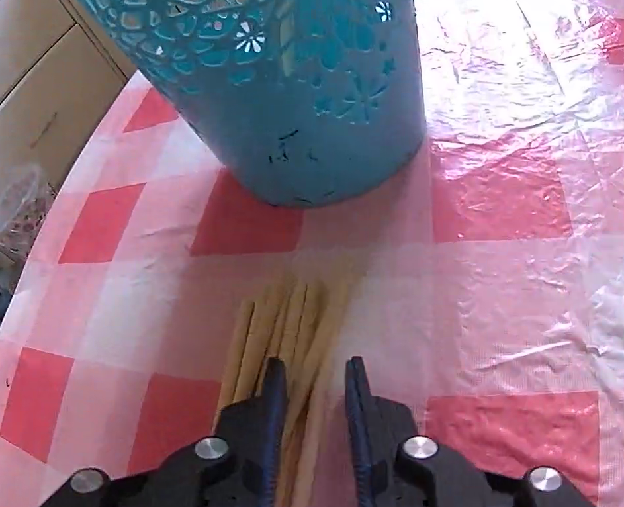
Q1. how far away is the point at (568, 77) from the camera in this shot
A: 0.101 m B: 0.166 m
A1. B

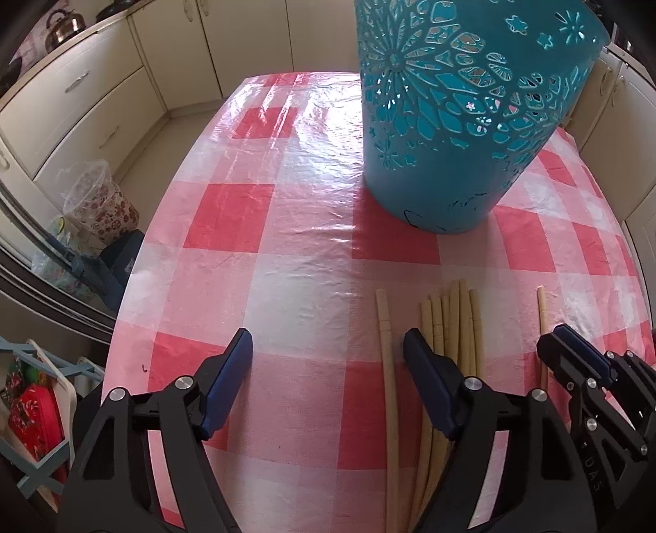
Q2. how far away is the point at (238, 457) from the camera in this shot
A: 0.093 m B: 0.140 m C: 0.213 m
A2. A

